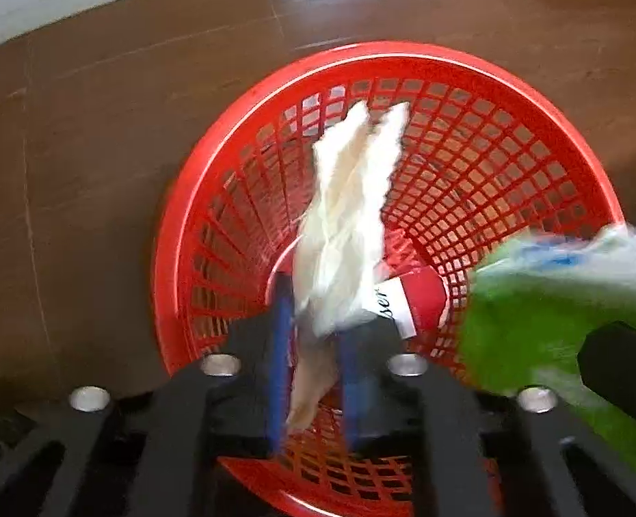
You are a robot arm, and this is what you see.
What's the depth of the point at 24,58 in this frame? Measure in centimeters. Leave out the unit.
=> 70.4
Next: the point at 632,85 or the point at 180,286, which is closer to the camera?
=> point at 180,286
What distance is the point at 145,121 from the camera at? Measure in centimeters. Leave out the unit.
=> 70.6
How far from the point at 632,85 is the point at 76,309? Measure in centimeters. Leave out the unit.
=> 145.8
